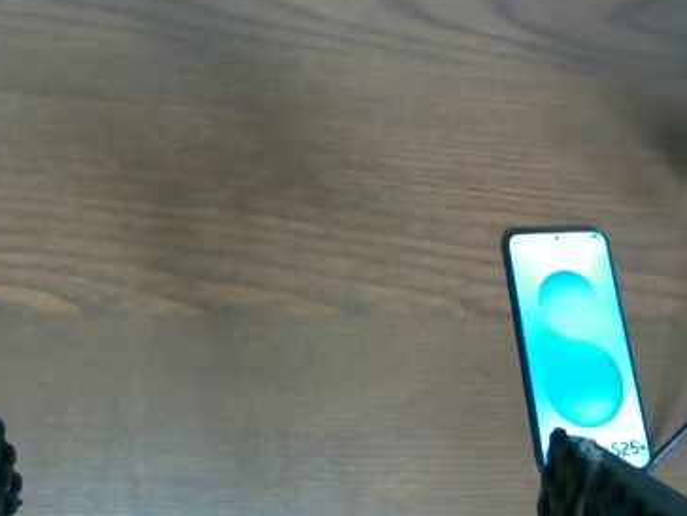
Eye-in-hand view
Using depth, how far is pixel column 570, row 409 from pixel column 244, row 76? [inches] About 12.1 in.
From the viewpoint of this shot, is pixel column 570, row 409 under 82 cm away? Yes.
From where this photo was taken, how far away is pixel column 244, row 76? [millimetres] About 419 mm.
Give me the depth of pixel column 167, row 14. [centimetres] About 41.8 cm.
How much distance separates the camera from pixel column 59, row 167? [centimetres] About 37.2 cm.
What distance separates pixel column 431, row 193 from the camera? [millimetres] About 429 mm.
